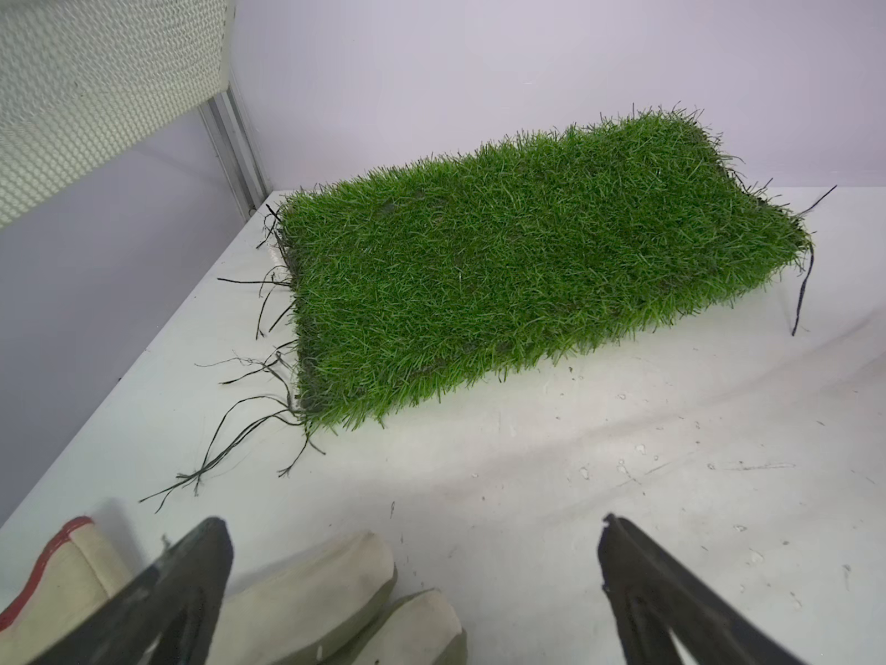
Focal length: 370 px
measured fingertip distance to the beige glove	7.7 centimetres
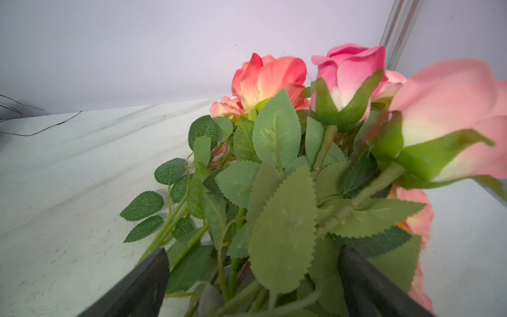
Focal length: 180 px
measured fingertip distance to the pink flowers @ x=349, y=71	12.3 centimetres
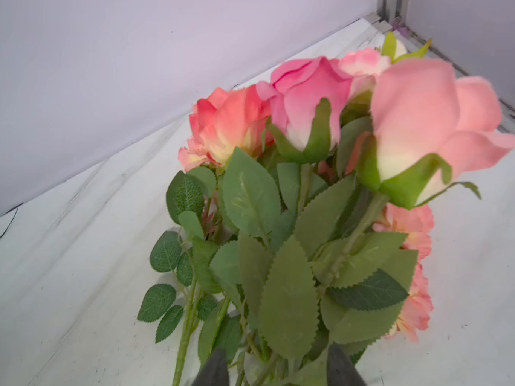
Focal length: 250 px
measured fingertip distance to the pink flowers @ x=414, y=113	12.0 centimetres
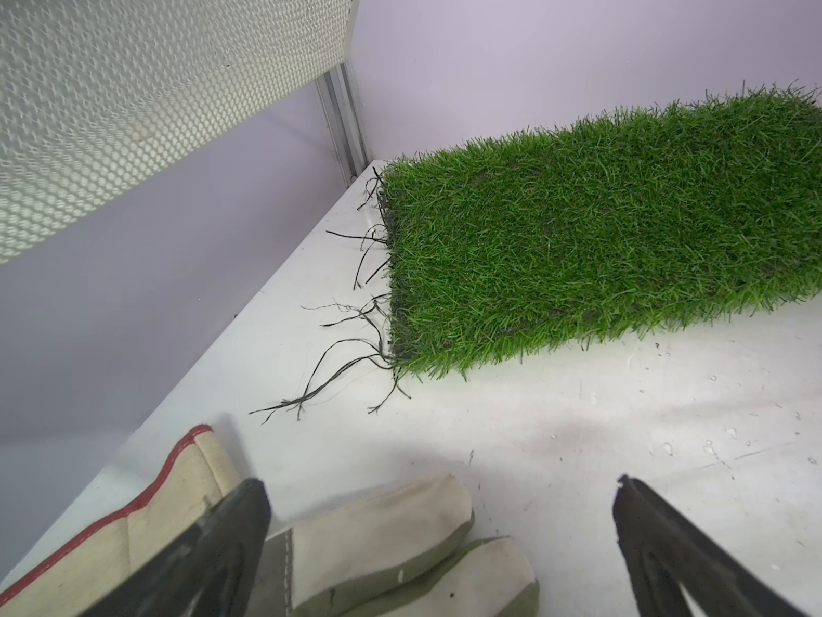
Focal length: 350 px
measured fingertip distance to the beige work glove @ x=388, y=525	6.1 centimetres
